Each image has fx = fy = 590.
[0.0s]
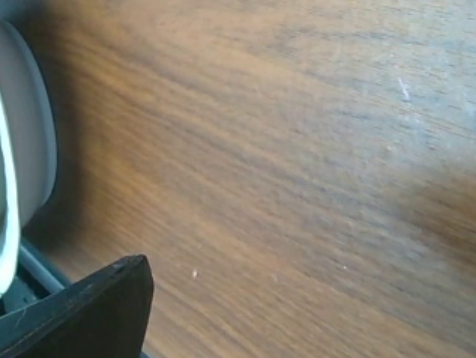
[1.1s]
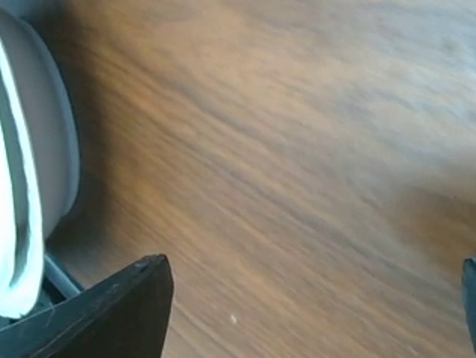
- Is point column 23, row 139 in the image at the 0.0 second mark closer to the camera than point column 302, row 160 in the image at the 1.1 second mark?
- No
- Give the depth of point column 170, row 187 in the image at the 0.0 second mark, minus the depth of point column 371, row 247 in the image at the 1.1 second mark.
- 8.9 centimeters
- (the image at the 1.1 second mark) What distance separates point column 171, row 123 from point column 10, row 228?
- 10.2 centimeters
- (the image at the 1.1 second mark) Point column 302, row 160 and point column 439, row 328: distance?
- 6.6 centimeters
